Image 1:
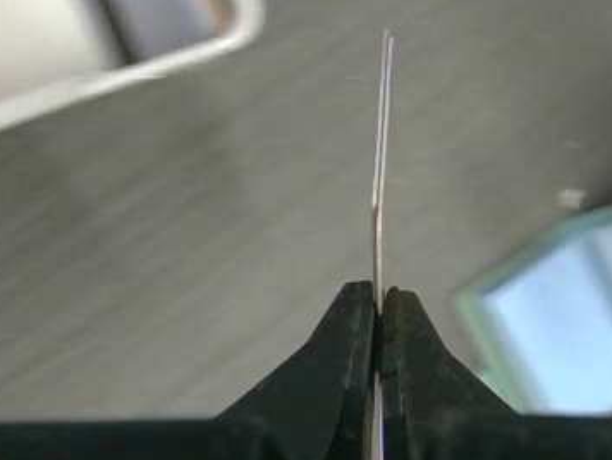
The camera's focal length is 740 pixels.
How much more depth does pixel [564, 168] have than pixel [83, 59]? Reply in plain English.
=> Around 56 millimetres, I think.
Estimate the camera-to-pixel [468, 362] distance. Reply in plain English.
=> It's roughly 374 millimetres from the lens.
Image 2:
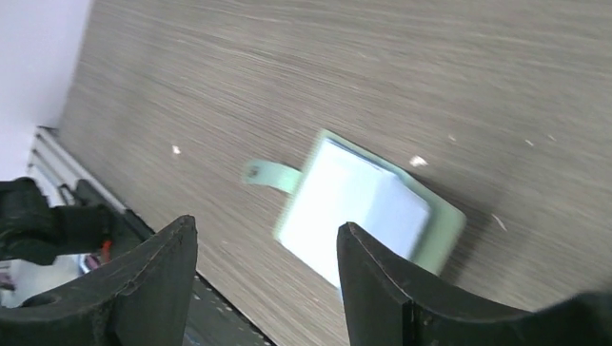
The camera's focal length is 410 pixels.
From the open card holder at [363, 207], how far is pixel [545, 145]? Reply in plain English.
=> Just about 119 millimetres.
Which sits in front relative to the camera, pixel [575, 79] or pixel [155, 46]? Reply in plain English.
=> Pixel [575, 79] is closest.
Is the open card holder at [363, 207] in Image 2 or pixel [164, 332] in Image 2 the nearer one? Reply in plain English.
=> I'd say pixel [164, 332] in Image 2.
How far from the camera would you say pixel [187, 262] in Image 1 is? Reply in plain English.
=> Estimated at 339 millimetres.
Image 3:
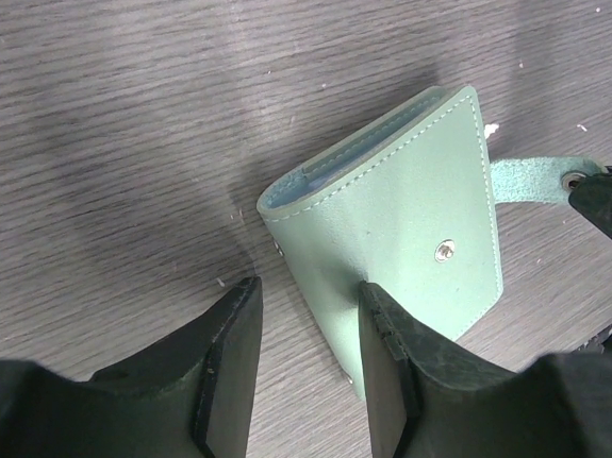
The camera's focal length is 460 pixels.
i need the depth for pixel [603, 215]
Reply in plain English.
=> About 160 millimetres from the camera.
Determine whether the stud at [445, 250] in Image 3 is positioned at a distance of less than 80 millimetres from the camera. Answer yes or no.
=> No.
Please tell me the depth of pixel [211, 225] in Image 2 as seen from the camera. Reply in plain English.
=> Maybe 413 millimetres.
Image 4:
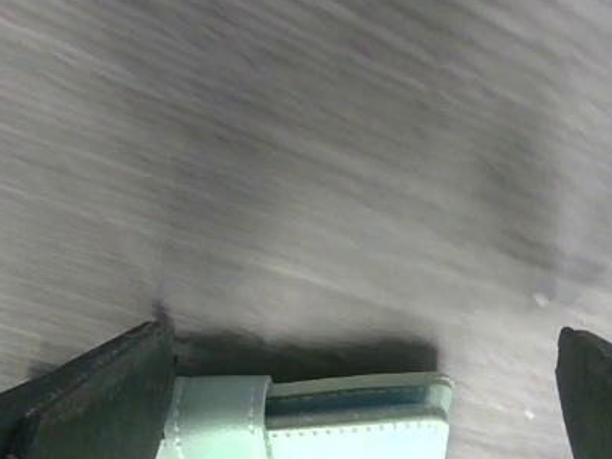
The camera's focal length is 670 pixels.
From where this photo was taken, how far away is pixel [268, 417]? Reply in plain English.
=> Looks like 155 millimetres.
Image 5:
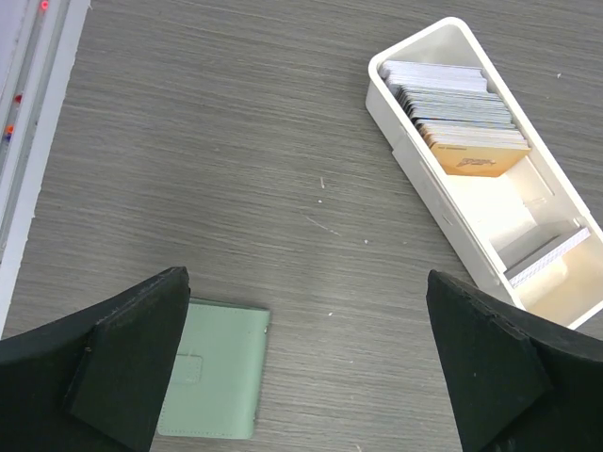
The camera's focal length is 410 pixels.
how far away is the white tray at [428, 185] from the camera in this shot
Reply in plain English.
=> The white tray at [428, 185] sits about 347 millimetres away.
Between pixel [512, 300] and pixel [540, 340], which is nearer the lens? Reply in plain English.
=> The nearer one is pixel [540, 340].
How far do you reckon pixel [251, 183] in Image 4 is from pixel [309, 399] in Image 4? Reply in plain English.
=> Just about 56 millimetres.
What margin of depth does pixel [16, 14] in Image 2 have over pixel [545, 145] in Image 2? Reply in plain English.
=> About 366 millimetres.
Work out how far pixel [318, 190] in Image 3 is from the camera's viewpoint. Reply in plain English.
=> Looks like 129 millimetres.
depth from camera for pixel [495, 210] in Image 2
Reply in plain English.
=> The camera is 261 millimetres from pixel [495, 210] in Image 2.
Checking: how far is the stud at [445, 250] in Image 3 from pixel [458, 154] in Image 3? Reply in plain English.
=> Best guess: 35 millimetres.
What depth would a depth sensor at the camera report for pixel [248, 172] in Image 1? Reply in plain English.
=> Somewhere near 341 millimetres.
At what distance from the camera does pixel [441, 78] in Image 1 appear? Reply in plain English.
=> I'd say 355 millimetres.
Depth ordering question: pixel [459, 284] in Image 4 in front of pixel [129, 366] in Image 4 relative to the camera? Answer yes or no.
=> No.
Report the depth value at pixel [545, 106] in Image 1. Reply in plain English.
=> Estimated at 369 millimetres.
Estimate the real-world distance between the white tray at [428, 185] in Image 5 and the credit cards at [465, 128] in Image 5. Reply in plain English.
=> Somewhere around 55 millimetres.
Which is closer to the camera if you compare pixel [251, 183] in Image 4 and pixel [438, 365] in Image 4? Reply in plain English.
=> Pixel [251, 183] in Image 4 is closest.
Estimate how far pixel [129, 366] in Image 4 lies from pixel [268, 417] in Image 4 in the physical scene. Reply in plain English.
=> My estimate is 43 millimetres.
